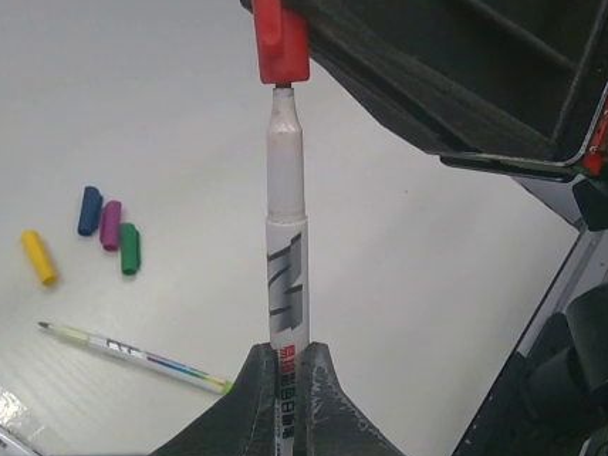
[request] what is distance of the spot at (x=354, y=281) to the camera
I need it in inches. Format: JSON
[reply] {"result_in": 18.3}
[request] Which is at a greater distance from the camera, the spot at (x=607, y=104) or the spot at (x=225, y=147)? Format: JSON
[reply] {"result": "spot at (x=225, y=147)"}
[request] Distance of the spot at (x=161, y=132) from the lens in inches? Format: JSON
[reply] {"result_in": 19.9}
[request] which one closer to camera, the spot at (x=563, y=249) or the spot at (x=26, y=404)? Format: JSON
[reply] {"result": "spot at (x=26, y=404)"}
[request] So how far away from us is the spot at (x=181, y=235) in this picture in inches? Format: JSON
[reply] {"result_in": 17.4}
